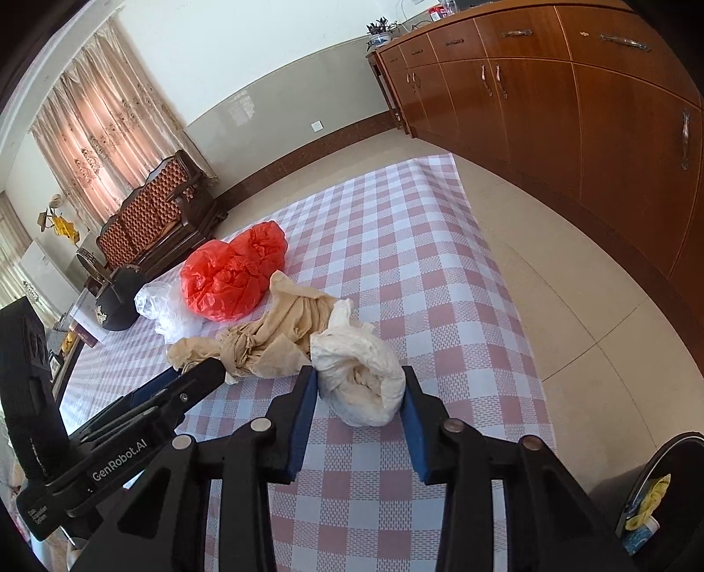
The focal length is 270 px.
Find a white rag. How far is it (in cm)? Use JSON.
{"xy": [360, 374], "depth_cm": 11.0}
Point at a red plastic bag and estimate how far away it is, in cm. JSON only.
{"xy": [223, 279], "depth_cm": 19.8}
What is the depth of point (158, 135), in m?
1.653
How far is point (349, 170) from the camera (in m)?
1.720
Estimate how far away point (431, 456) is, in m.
0.067
